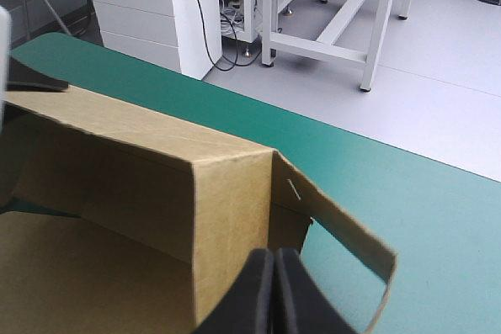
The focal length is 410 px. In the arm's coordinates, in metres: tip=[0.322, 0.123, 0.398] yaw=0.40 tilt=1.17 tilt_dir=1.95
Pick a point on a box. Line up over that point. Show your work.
Box: at (81, 283)
Going straight down, the gripper lands: below the image
Offset right in the image ≈ -0.178 m
Offset up in the image ≈ 0.160 m
Image right, in the arm's axes = (cos(yaw), sin(yaw)) = (cos(0.40), sin(0.40)) = (0.921, 0.389)
Image up, in the arm's axes = (-sin(yaw), cos(yaw)) = (-0.389, 0.921)
Move = offset right * image right + offset up * image up = -0.178 * (0.921, 0.389) + 0.160 * (-0.389, 0.921) = (-0.226, 0.078) m
Target = tip + move = (0.322, 0.123) + (-0.226, 0.078) = (0.096, 0.201) m
Distance to move = sqrt((-0.226)^2 + 0.078^2) = 0.239 m
Already lined up (within 0.02 m)? 0.239 >= 0.02, so no
